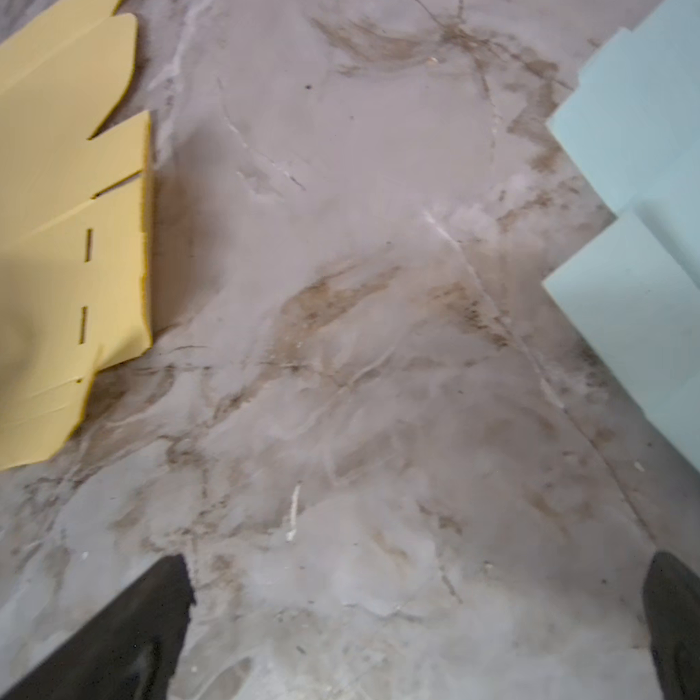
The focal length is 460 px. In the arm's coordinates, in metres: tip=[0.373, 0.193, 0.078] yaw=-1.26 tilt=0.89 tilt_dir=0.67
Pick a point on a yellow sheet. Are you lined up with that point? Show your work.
Yellow sheet: pixel (22, 289)
Going straight down, the gripper lands at: (485, 549)
Error right in the picture ≈ -0.266 m
Error up in the picture ≈ 0.123 m
Picture right, in the arm's axes = (cos(yaw), sin(yaw)) = (cos(-1.26), sin(-1.26)) = (0.306, -0.952)
Picture up, in the arm's axes = (-sin(yaw), cos(yaw)) = (0.952, 0.306)
Move = error right × picture right + error up × picture up = -0.266 × (0.306, -0.952) + 0.123 × (0.952, 0.306) = (0.036, 0.291) m
Goal = tip + move = (0.373, 0.193) + (0.036, 0.291) = (0.409, 0.484) m
Length of the move = √(0.036² + 0.291²) = 0.293 m
Lined up (within 0.02 m)? 0.293 ≥ 0.02, so no
